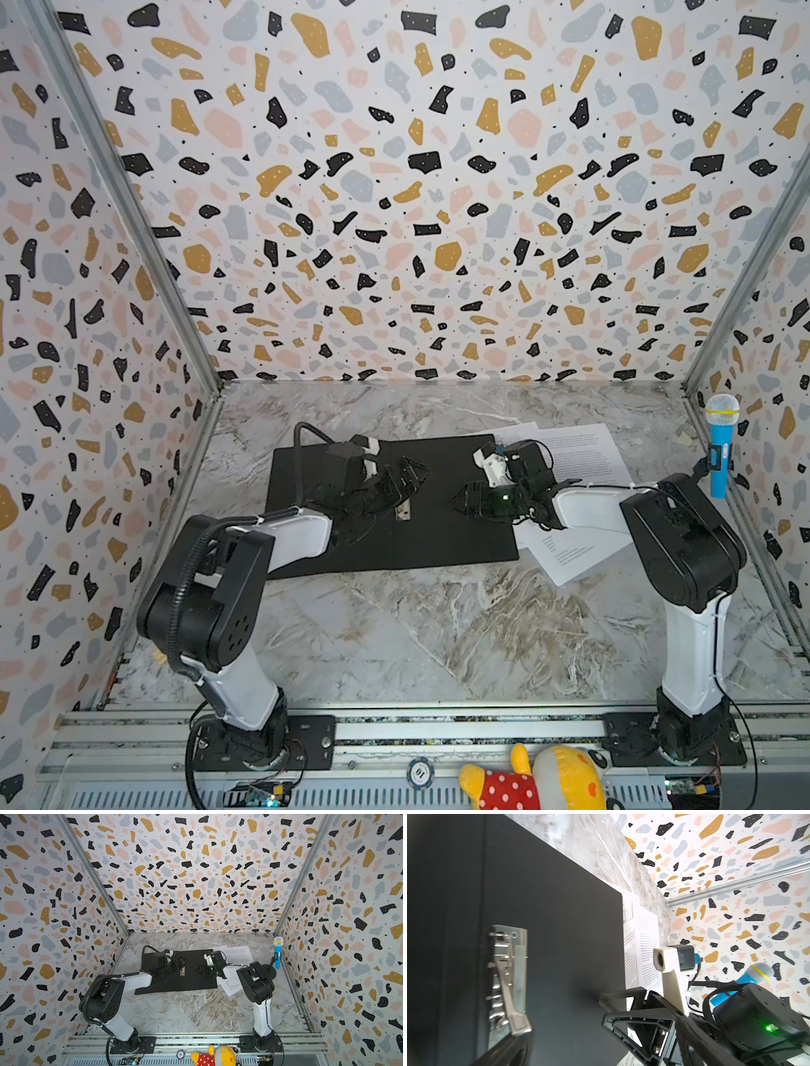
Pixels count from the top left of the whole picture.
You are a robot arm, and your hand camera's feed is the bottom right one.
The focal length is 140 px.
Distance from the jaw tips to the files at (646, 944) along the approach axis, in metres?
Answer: around 0.312 meters
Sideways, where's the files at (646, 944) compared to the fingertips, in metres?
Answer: 0.127 meters right
